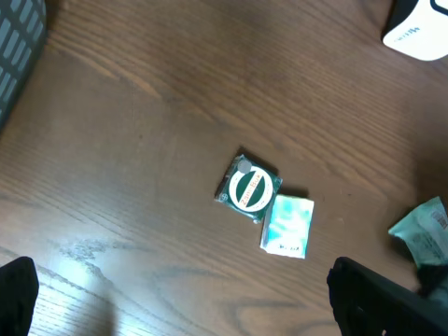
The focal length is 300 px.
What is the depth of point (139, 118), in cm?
38.7
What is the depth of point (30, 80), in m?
0.373
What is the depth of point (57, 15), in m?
0.378
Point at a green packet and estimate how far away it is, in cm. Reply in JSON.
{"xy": [247, 189], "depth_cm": 37.7}
